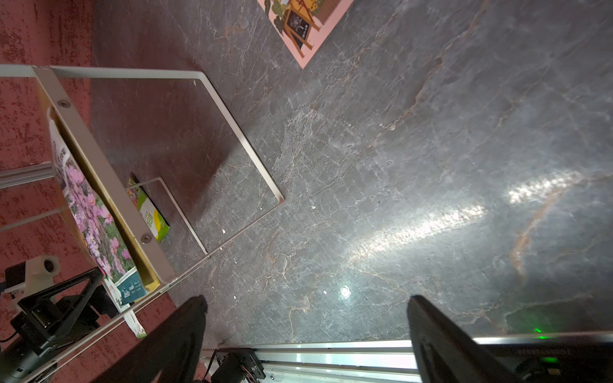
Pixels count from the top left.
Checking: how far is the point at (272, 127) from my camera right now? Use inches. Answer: 10.7 inches
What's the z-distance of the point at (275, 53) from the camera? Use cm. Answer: 23.7 centimetres
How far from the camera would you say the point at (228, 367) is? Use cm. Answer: 52.6 centimetres
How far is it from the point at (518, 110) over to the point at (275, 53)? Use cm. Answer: 22.0 centimetres
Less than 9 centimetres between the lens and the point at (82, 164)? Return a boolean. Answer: False
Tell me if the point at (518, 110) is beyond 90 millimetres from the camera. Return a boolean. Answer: True
